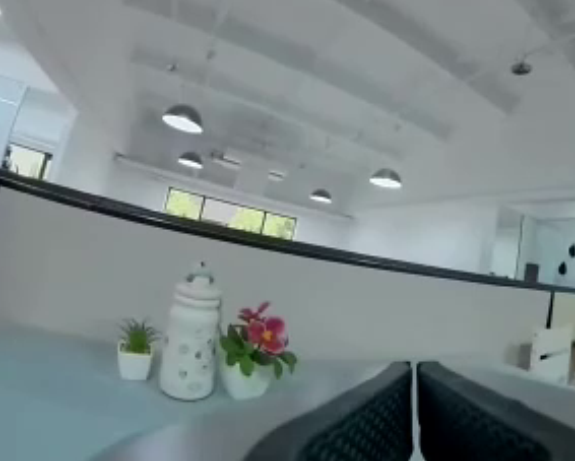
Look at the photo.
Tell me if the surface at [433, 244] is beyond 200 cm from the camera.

Yep.

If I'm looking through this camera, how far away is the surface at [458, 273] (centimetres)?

84 cm.

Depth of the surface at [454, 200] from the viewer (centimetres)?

Estimated at 465 cm.

